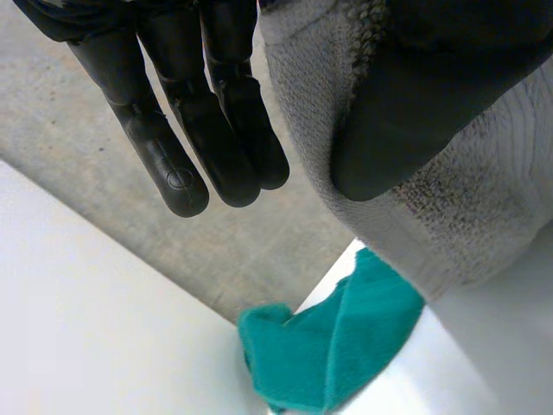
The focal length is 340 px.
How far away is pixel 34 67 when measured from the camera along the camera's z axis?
1.912 feet

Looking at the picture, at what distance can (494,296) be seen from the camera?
26.6 cm

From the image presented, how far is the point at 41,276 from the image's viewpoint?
44.3 centimetres

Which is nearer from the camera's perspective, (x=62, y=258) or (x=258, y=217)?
(x=62, y=258)

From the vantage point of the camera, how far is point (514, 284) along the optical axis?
0.846 feet

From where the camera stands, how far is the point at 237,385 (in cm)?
50.0

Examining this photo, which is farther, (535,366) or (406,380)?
(406,380)

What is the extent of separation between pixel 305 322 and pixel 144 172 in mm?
398

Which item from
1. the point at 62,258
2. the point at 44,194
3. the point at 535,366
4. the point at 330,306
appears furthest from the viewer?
the point at 44,194

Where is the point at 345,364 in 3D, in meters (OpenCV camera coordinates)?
(0.068, 0.154, 0.337)

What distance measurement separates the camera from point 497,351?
23.6 cm

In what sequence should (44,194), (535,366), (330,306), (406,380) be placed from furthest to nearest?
(44,194) → (330,306) → (406,380) → (535,366)

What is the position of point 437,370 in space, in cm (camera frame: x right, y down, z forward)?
(12.9, 12.9, 27.2)

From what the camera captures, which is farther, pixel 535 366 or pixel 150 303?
pixel 150 303

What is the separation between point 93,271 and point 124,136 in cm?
24.5

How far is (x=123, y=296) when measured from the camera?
509mm

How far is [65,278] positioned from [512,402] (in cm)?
50.7

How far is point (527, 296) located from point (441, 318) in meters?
0.077

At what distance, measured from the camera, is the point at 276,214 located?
0.632 meters

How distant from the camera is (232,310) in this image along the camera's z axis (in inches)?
25.85

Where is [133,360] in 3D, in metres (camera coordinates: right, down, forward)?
(-0.177, 0.185, 0.414)

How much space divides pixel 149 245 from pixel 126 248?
43 millimetres

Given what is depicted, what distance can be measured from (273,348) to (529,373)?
264mm
